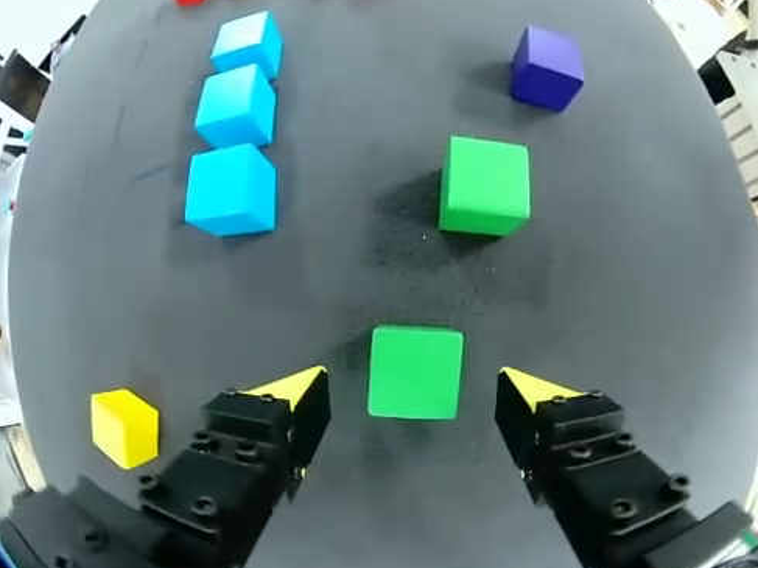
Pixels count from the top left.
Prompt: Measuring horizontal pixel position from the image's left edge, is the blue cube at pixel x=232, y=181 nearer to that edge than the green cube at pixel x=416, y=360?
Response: yes

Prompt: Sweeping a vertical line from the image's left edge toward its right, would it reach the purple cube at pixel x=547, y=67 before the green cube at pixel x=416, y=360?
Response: no

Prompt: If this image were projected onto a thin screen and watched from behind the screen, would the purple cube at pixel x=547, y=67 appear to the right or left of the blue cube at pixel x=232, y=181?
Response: left

